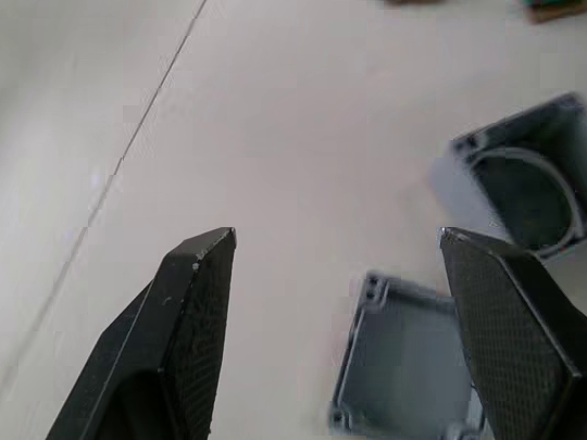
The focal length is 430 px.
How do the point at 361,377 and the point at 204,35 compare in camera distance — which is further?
the point at 204,35

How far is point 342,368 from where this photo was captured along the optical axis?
207 mm

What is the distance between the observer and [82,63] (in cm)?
27.9

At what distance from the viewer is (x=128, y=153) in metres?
0.258

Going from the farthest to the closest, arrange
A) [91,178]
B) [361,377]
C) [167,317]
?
[91,178], [361,377], [167,317]

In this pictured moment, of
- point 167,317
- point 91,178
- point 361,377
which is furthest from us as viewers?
point 91,178

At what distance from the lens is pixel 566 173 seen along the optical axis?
0.707 feet

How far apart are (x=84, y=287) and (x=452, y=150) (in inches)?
8.21

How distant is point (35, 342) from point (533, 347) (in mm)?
247

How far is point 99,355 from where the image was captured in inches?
2.42

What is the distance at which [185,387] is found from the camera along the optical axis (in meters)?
0.065

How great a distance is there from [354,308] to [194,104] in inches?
6.12

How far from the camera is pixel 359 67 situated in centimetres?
26.6

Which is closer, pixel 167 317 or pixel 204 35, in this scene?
pixel 167 317

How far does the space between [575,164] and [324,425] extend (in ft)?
0.579

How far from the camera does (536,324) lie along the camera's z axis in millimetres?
62

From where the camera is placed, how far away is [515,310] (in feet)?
0.222

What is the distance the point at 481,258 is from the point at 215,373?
0.178 ft

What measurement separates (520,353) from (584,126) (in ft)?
0.596

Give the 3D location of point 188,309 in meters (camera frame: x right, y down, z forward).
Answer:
(-0.016, 0.014, 0.066)

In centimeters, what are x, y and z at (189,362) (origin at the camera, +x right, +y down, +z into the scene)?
(-1.6, 2.2, 6.6)

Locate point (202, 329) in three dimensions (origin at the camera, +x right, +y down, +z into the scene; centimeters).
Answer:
(-1.5, 1.8, 7.2)

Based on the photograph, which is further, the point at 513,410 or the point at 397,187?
the point at 397,187
